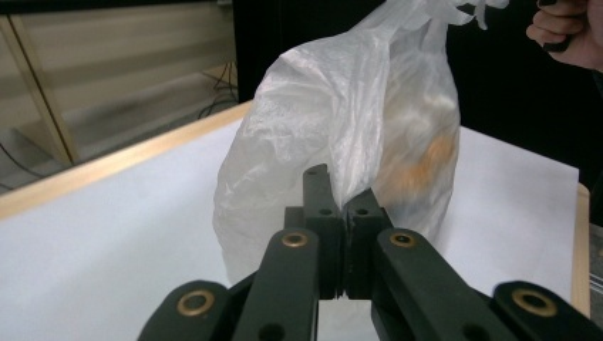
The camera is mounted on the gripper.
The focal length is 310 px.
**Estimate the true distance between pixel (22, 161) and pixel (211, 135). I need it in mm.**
1384 millimetres

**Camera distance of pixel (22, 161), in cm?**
134.7 centimetres

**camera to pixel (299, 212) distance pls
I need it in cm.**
9.3 centimetres

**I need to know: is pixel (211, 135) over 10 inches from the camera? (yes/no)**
yes

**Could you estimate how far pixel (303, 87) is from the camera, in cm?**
13.8 centimetres

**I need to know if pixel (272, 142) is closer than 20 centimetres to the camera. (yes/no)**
yes

